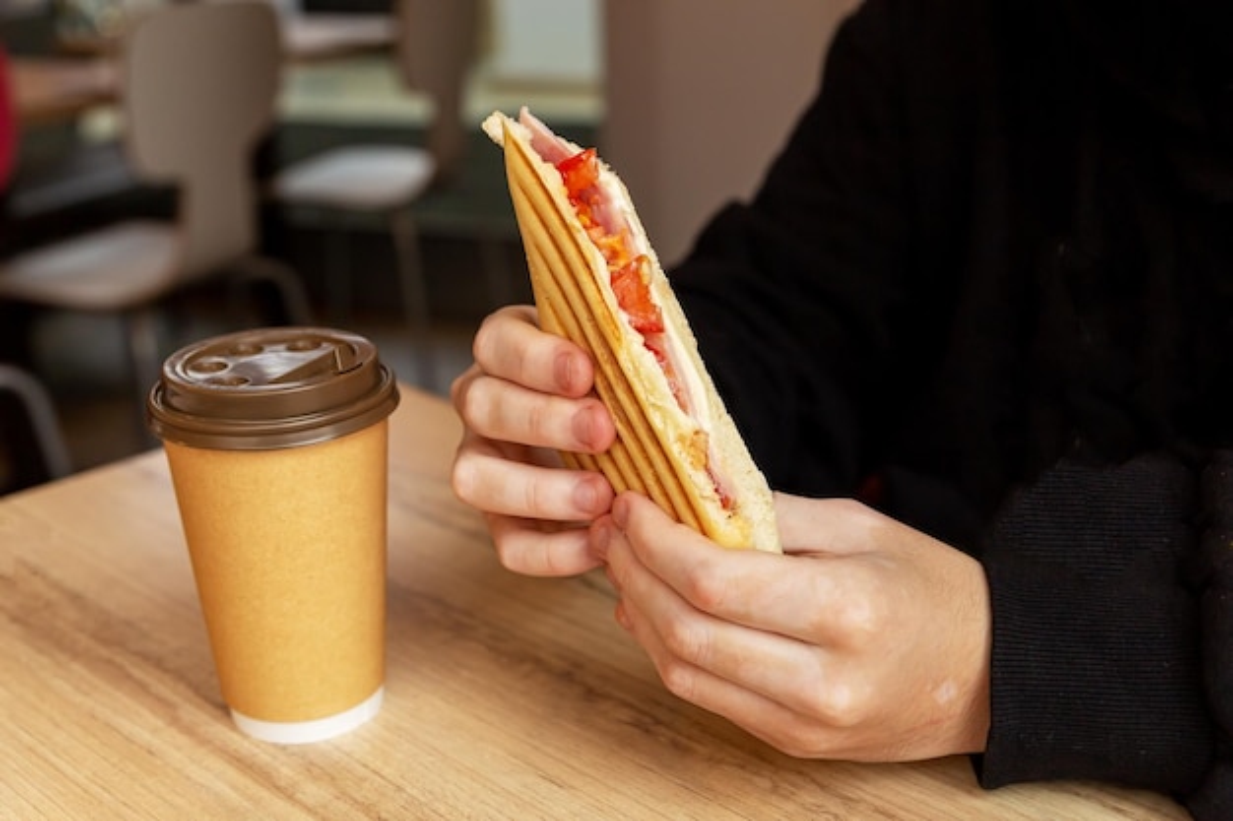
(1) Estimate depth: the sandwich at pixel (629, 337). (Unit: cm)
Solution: Around 67 centimetres.
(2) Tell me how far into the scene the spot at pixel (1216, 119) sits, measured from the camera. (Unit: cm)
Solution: Around 83 centimetres.
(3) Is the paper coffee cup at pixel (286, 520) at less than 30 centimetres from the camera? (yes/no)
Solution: No.
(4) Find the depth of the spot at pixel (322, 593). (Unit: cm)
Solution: Around 69 centimetres.
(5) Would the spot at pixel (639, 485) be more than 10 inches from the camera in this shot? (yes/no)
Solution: Yes.
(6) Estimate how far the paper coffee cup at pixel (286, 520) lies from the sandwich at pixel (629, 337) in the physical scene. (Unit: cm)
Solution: Around 13 centimetres.
